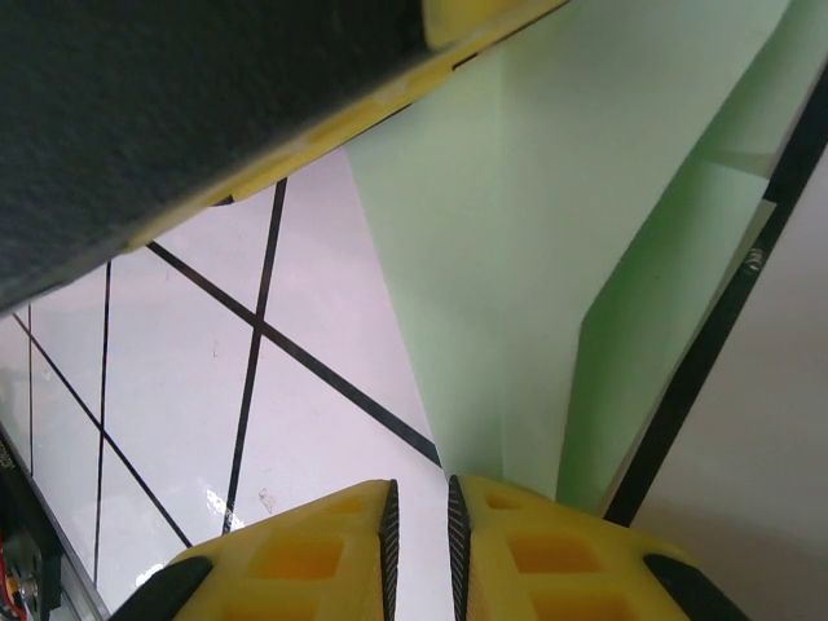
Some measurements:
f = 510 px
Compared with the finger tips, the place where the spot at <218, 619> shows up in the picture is lower.
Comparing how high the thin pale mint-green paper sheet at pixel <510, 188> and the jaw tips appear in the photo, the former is higher.
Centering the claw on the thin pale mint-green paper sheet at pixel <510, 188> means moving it 1 cm right and 5 cm up.
